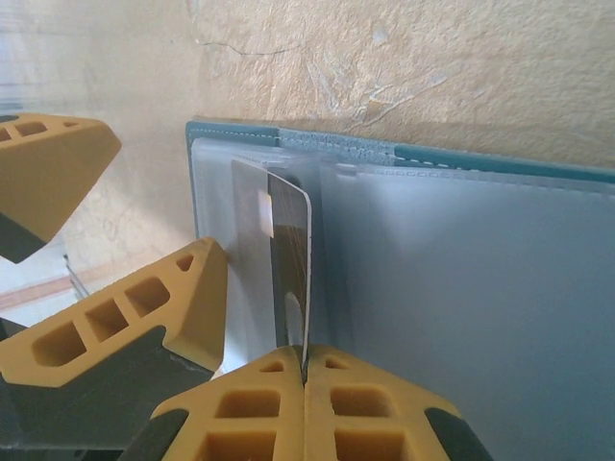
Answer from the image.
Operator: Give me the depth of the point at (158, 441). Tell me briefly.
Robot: The camera is 5.6 cm from the point at (158, 441).
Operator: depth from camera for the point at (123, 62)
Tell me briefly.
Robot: I'd estimate 19.1 cm.
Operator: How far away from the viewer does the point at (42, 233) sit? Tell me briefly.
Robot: The point at (42, 233) sits about 17.7 cm away.
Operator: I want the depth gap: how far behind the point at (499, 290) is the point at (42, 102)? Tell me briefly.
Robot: Estimated 33.4 cm.
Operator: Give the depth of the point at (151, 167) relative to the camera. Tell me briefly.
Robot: Its depth is about 20.0 cm.
